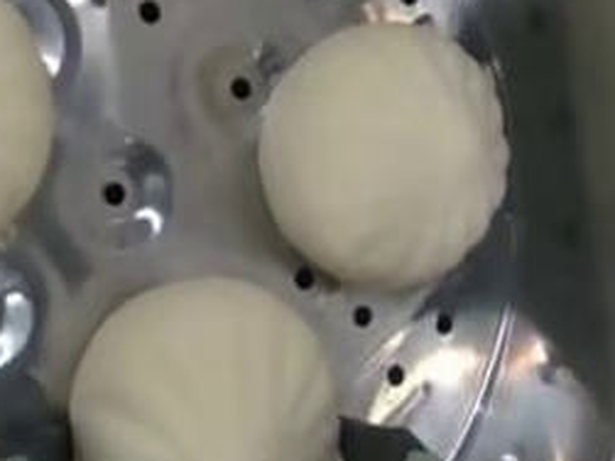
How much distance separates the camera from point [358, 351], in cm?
I'd estimate 26 centimetres.
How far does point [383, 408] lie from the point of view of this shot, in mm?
265 millimetres.
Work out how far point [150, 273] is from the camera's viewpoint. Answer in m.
Point [150, 273] sits about 0.22 metres away.
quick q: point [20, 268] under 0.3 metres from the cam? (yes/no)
Yes
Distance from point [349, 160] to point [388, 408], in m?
Best guess: 0.09 metres.
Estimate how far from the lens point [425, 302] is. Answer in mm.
Roughly 251 millimetres from the viewpoint.
